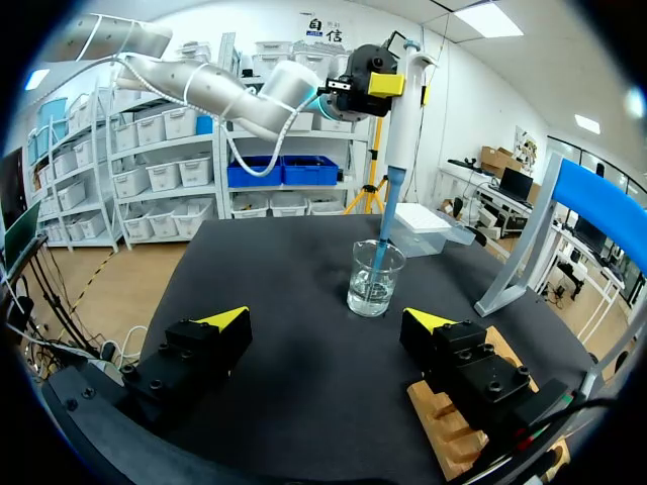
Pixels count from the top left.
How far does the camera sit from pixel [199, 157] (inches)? 63.7 in
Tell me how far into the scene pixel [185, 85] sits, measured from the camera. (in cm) 27.2 cm
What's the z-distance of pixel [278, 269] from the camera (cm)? 33.7 cm
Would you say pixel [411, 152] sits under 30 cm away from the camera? Yes
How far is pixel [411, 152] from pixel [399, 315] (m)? 0.207 m
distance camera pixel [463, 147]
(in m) 2.331 m
